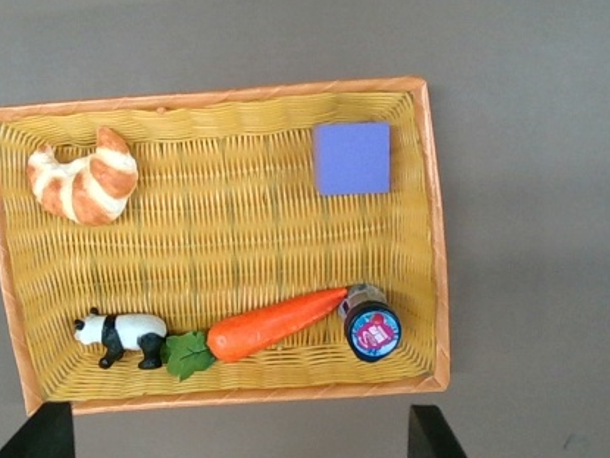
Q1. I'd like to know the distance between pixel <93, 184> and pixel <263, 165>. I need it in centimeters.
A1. 16.0 cm

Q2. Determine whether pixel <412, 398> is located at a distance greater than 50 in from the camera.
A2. nope

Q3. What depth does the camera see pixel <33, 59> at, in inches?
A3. 21.0 in

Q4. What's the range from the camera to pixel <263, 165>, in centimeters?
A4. 55.3 cm

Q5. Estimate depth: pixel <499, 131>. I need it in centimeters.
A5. 56.5 cm

